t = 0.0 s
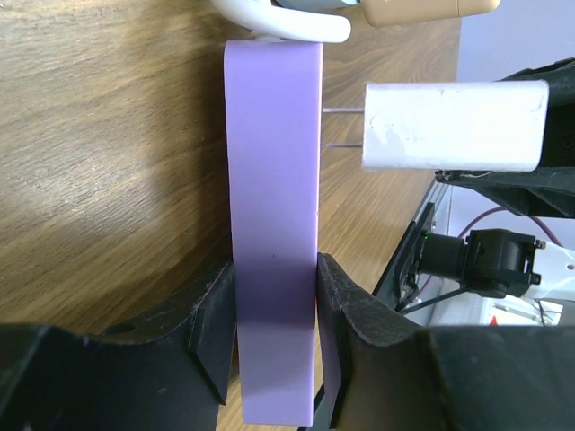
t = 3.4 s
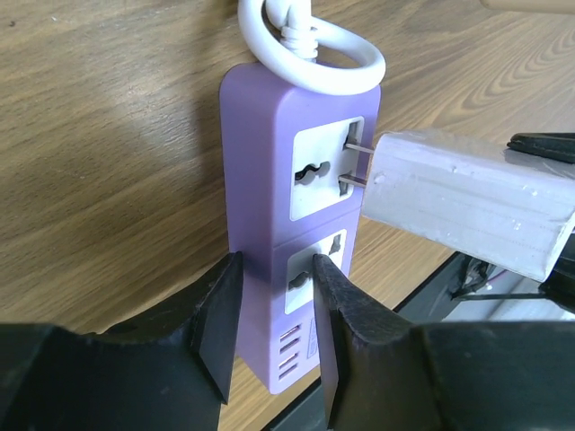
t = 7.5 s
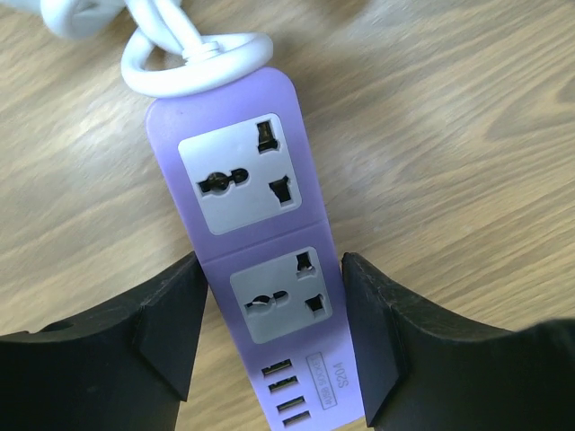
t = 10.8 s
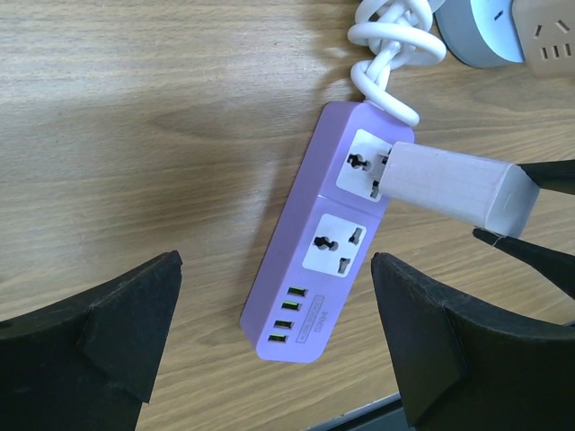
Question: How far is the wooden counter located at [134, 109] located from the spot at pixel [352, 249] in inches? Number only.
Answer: 5.5

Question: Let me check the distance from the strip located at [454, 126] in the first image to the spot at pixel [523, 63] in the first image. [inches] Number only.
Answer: 25.1

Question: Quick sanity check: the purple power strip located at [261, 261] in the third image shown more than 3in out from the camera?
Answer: yes

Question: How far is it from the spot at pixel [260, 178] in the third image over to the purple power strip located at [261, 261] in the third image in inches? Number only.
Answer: 1.2

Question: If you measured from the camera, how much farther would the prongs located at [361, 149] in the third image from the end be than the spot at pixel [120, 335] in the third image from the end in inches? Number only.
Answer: 2.4

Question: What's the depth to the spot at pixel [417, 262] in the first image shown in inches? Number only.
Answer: 19.6

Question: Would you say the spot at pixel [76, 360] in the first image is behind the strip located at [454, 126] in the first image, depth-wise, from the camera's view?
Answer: no

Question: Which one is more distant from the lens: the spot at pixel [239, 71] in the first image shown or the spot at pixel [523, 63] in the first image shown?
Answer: spot at pixel [523, 63] in the first image shown

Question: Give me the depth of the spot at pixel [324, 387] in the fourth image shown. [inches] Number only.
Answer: 11.0

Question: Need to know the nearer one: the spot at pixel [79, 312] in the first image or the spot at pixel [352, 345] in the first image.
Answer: spot at pixel [352, 345] in the first image

